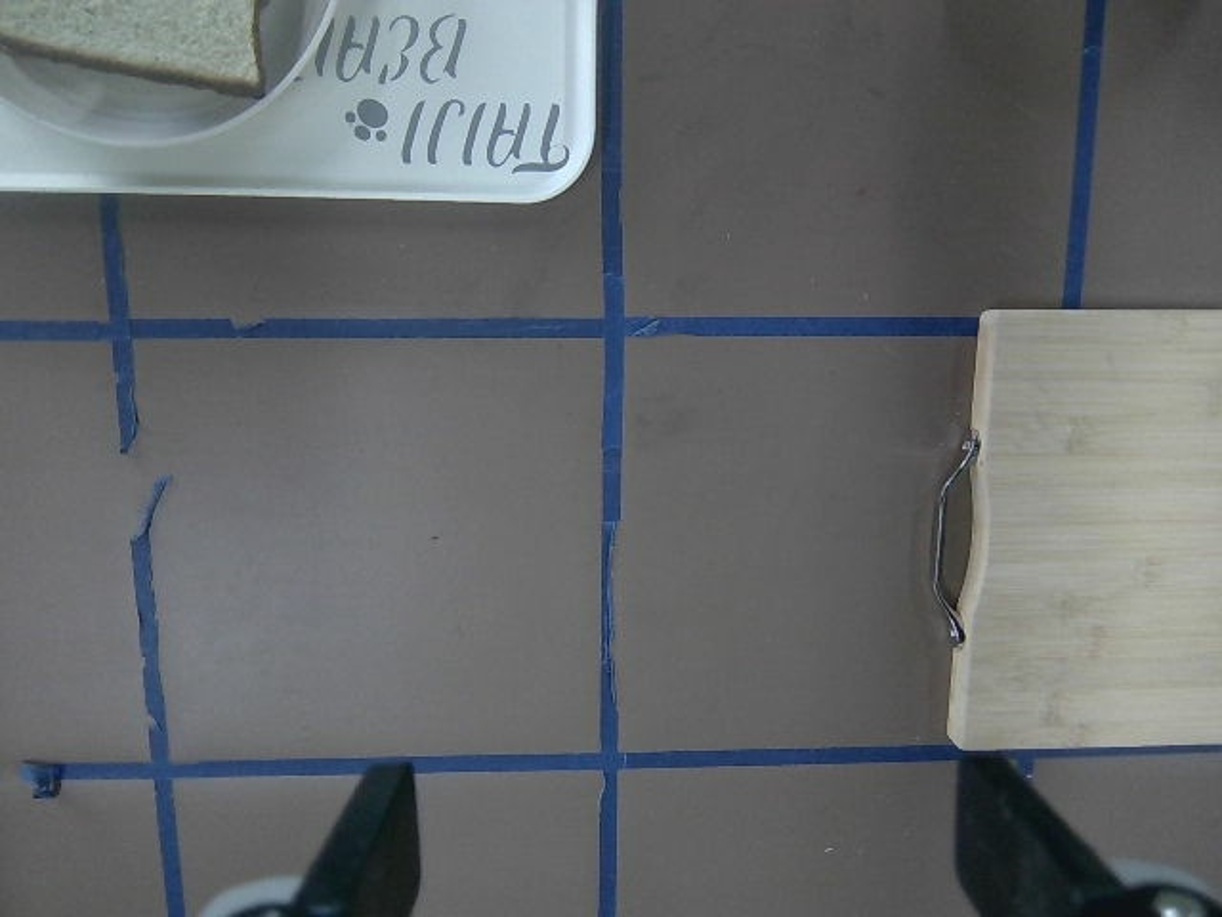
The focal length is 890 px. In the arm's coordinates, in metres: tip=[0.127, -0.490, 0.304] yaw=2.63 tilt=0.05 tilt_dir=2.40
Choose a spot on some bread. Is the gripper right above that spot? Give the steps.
Bread: at (197, 42)
Going straight down, the gripper lands at: (612, 498)
Gap right in the picture ≈ -0.174 m
Gap up in the picture ≈ 0.212 m
Picture right, in the arm's axes = (cos(yaw), sin(yaw)) = (cos(2.63), sin(2.63)) = (-0.872, 0.490)
Picture up, in the arm's axes = (-sin(yaw), cos(yaw)) = (-0.490, -0.872)
Move = gap right · picture right + gap up · picture up = -0.174 · (-0.872, 0.490) + 0.212 · (-0.490, -0.872) = (0.048, -0.270) m
Goal = tip + move = (0.127, -0.490) + (0.048, -0.270) = (0.175, -0.760) m
Distance to move = √(0.048² + (-0.270)²) = 0.274 m
Lined up (within 0.02 m)? 0.274 ≥ 0.02, so no
